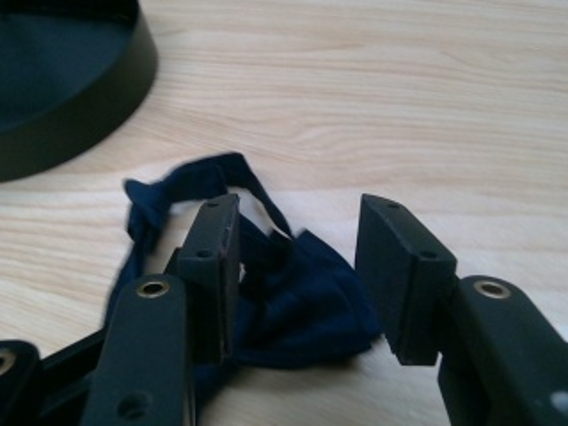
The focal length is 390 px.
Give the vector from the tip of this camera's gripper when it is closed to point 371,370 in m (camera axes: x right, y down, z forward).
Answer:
(0.025, 0.045, 0.015)

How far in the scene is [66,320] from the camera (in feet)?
0.467

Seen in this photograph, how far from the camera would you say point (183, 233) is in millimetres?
161

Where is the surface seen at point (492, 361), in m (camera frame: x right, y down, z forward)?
(0.030, 0.021, 0.056)

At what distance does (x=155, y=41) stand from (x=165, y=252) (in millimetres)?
155

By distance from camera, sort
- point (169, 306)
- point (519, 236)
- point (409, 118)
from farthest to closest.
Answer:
point (409, 118) > point (519, 236) > point (169, 306)

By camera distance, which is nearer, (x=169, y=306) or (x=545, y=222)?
(x=169, y=306)

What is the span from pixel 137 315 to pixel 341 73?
0.185 m

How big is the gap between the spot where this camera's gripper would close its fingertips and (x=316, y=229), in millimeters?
47

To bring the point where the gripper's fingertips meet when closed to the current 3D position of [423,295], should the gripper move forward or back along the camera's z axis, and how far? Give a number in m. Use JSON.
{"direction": "back", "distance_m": 0.038}

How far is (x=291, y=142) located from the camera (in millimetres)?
185

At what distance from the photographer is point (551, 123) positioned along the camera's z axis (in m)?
0.182

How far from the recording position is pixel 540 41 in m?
0.215

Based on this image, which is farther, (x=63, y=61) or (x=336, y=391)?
(x=63, y=61)

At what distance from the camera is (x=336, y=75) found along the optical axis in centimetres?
21.1

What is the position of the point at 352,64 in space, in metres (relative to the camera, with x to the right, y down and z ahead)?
(0.038, -0.082, 0.215)

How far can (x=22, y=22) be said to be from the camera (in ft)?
0.860

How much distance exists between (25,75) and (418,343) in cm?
26.2

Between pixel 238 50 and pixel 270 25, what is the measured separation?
0.030m

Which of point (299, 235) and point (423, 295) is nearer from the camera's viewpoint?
point (423, 295)

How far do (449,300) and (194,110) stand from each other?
16.7cm

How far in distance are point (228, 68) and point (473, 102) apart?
132 millimetres

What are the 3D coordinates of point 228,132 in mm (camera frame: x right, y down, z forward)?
(-28, -40, 192)

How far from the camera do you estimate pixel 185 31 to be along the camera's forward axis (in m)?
0.246

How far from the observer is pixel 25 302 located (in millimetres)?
147

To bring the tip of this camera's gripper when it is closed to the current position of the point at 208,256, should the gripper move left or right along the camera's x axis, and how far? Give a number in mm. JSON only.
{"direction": "left", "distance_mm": 19}

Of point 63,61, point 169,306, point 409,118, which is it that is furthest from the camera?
point 63,61
